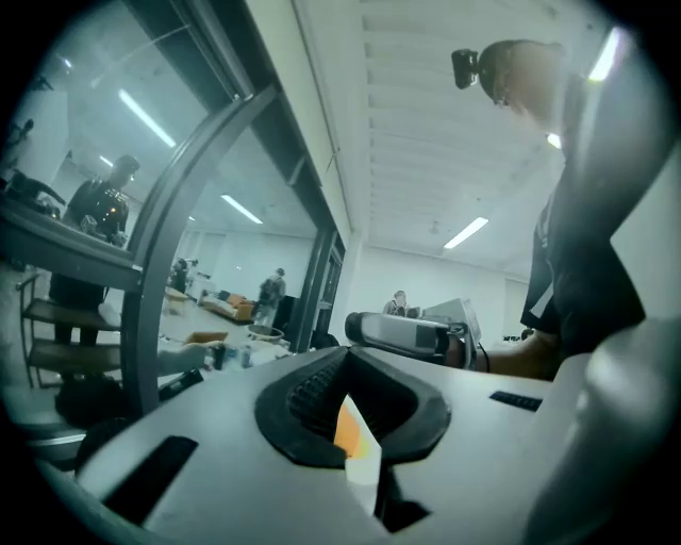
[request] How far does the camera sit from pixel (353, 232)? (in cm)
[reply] About 314.5 centimeters.
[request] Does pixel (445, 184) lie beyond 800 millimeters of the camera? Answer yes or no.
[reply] Yes.
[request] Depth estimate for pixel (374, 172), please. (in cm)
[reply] About 198.4 centimeters.
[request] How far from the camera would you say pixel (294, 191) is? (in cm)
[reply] About 139.5 centimeters.
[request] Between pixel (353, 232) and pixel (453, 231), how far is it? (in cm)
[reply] About 198.4 centimeters.
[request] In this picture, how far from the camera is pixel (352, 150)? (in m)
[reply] About 1.371 meters.
